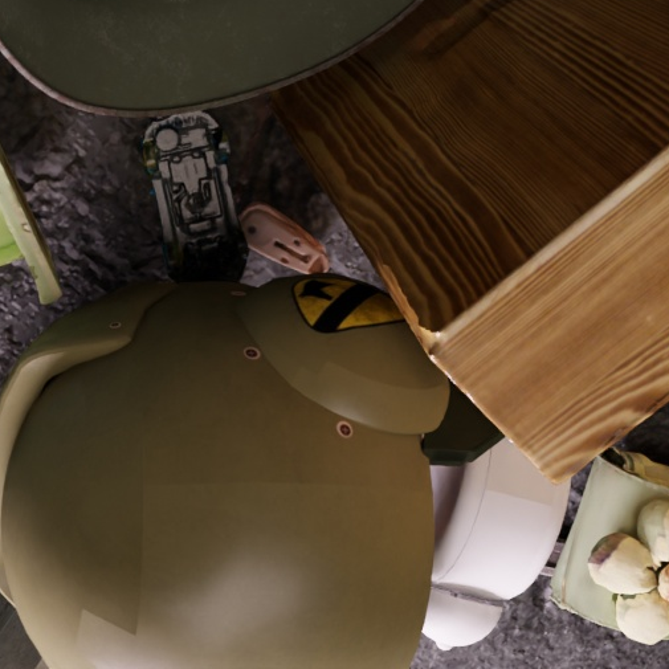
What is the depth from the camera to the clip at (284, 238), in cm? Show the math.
Opposite edges: (239, 215), (329, 269)
Actual size across the line of sight ≈ 6.1 cm
Size in the image = √((329 − 239)² + (269 − 215)²) = 105 px
Focal length ≈ 1220 px
Depth = focal length × actual size / size in the image = 1220 × 6.1 / 105 = 70.9 cm
